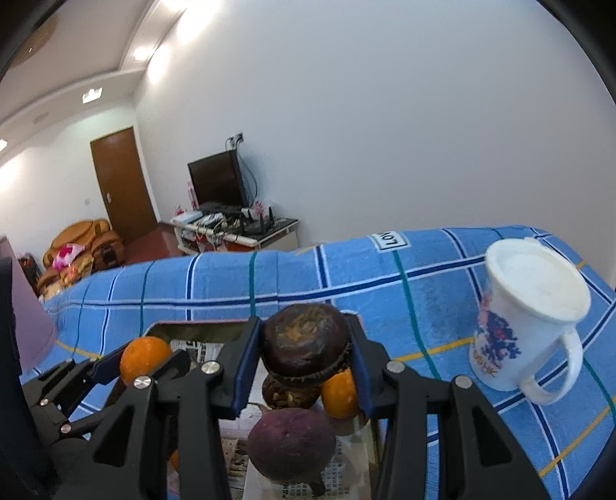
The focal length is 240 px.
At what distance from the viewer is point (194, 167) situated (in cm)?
186.3

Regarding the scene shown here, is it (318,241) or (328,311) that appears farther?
(318,241)

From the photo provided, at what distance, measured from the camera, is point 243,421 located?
0.492ft

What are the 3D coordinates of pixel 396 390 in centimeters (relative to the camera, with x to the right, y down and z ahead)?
(3.1, 4.1, 6.5)

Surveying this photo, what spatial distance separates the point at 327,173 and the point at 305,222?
385 millimetres

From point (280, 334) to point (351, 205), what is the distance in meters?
1.214

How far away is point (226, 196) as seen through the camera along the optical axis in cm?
174.2

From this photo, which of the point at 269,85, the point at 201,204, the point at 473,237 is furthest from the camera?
the point at 201,204

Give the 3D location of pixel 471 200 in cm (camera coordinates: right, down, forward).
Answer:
(72.2, -26.7, 78.6)

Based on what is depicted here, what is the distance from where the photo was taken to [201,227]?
1.797 meters

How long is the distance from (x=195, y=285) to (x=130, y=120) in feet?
15.614

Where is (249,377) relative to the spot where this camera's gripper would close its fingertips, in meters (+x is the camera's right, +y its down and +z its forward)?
(-0.021, 0.007, -0.047)

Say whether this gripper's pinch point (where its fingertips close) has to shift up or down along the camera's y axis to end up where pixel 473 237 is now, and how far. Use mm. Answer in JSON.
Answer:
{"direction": "up", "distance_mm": 67}

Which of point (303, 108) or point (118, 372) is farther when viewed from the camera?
point (303, 108)

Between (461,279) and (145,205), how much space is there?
15.392 feet

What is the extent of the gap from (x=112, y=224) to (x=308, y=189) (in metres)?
3.836

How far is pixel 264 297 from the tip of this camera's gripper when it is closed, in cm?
10.9

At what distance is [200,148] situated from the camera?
6.365ft

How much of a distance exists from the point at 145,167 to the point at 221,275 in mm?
4492

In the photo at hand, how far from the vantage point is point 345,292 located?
219 millimetres

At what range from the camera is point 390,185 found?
1.024 m

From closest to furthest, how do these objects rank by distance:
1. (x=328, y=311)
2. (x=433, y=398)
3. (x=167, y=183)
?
(x=433, y=398), (x=328, y=311), (x=167, y=183)

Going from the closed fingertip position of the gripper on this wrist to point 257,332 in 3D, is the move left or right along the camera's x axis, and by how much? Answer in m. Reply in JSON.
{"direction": "left", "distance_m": 0.020}

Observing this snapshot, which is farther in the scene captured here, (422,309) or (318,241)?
(318,241)

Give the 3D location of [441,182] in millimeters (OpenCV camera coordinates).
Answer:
(606, -350, 846)

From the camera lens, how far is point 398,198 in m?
1.026

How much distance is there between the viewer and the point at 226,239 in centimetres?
150.8
